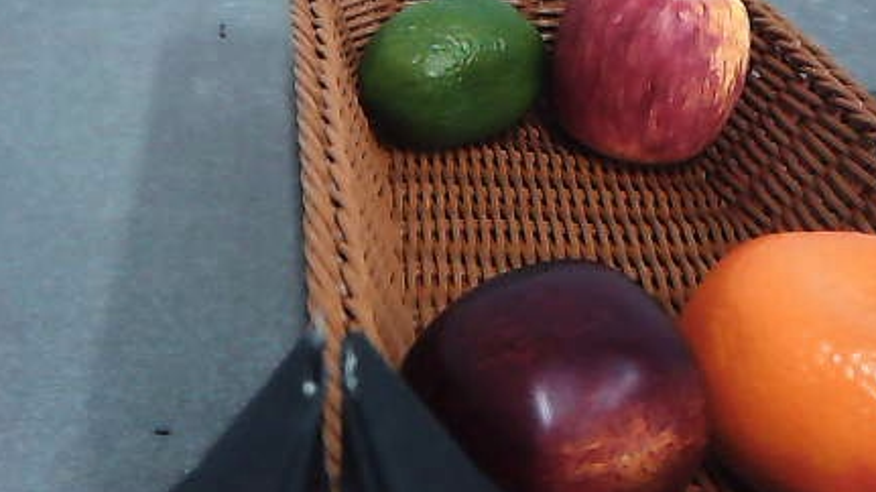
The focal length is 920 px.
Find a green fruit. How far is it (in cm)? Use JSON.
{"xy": [452, 70], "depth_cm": 33.4}
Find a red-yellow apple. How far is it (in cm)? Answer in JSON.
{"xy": [651, 51], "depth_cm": 32.8}
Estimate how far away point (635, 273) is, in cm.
31.4
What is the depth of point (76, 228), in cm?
32.8
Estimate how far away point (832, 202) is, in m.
0.308
